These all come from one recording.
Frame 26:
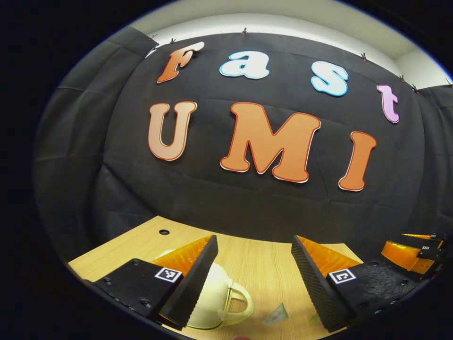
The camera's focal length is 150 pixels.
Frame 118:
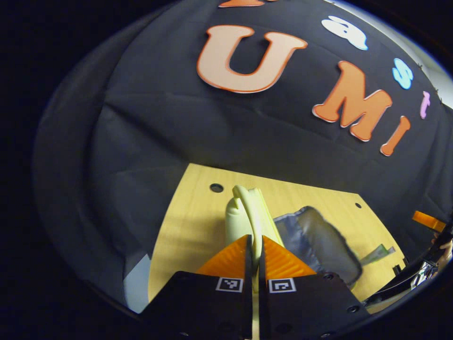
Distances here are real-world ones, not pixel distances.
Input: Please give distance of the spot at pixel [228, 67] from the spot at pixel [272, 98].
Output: 17.2 centimetres.
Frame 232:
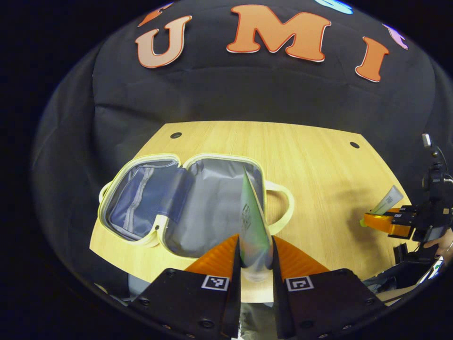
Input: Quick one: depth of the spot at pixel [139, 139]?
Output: 81.4 centimetres.
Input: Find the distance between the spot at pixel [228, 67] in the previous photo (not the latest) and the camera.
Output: 33.7 centimetres.
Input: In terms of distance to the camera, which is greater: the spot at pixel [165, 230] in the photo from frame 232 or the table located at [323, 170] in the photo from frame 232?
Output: The table located at [323, 170] in the photo from frame 232.
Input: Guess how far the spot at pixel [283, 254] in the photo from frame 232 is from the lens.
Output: 9.6 centimetres.
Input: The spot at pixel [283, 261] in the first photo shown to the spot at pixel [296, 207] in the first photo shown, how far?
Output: 33.4 centimetres.
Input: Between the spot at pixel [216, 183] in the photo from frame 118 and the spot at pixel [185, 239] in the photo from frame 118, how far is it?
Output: 27.1 centimetres.
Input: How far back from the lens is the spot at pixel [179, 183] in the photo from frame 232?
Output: 37.9 centimetres.
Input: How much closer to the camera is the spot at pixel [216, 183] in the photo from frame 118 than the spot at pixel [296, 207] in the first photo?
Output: 9.2 centimetres.
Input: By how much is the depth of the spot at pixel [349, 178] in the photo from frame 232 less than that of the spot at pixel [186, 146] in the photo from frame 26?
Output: 32.5 centimetres.
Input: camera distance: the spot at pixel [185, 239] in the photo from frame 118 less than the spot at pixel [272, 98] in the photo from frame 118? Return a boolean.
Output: True
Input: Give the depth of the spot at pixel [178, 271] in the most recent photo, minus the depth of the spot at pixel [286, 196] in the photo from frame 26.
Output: -57.6 centimetres.
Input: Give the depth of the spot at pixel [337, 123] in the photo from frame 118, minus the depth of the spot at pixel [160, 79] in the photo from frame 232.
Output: -13.0 centimetres.
